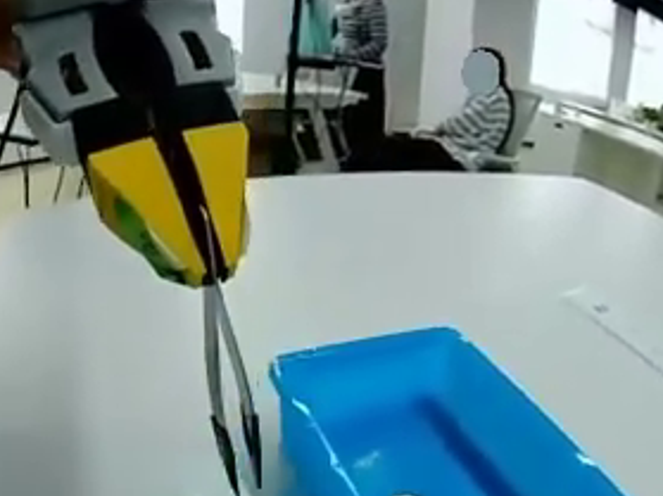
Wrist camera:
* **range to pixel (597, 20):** 467 cm.
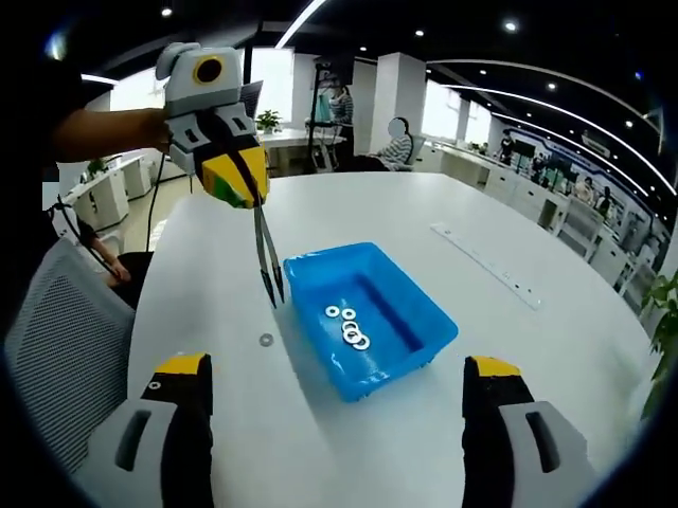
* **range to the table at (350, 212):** 50 cm.
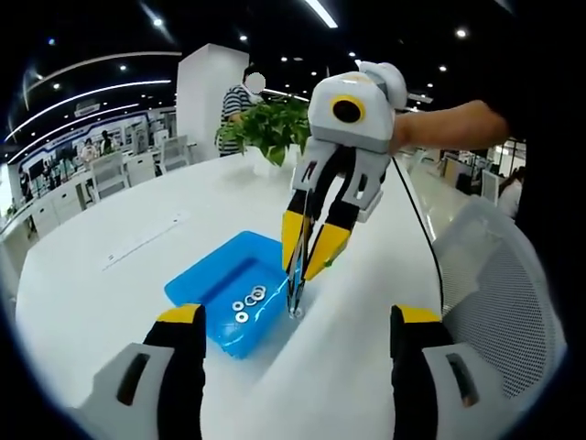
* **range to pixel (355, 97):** 12 cm.
